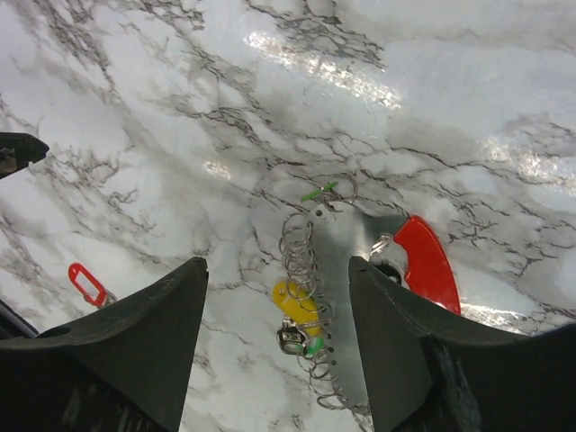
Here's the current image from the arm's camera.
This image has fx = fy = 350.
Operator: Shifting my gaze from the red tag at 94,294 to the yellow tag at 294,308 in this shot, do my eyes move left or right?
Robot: right
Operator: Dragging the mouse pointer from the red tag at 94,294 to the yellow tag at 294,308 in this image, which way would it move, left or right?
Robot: right
